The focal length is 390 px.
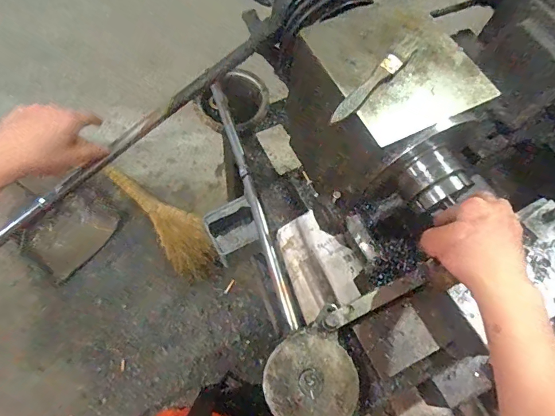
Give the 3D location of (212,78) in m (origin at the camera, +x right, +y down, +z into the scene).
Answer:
(-0.090, -0.178, 0.537)

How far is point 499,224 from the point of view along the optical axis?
0.371m

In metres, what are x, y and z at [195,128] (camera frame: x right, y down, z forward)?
(-0.352, -0.341, 1.660)

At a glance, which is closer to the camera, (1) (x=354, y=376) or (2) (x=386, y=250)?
(1) (x=354, y=376)

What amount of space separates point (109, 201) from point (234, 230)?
919mm

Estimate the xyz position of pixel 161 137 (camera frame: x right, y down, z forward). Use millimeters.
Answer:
(-493, -299, 1650)

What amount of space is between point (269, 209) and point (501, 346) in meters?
0.452

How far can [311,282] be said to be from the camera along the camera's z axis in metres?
0.645

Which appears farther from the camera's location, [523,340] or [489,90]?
[489,90]

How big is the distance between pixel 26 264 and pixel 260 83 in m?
1.073

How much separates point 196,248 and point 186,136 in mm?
528

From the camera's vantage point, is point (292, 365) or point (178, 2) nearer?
point (292, 365)

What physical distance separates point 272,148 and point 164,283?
31.47 inches

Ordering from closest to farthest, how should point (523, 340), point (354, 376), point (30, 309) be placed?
point (523, 340)
point (354, 376)
point (30, 309)

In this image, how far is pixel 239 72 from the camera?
70.2cm

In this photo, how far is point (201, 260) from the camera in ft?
4.468

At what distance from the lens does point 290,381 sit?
42.7 centimetres

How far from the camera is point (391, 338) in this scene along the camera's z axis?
0.461 m

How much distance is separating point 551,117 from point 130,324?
4.142 ft

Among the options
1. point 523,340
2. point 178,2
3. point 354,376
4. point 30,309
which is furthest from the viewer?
point 30,309

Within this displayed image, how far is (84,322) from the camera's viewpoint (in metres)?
1.301

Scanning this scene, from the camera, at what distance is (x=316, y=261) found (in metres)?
0.647

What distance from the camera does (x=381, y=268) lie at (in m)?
0.504
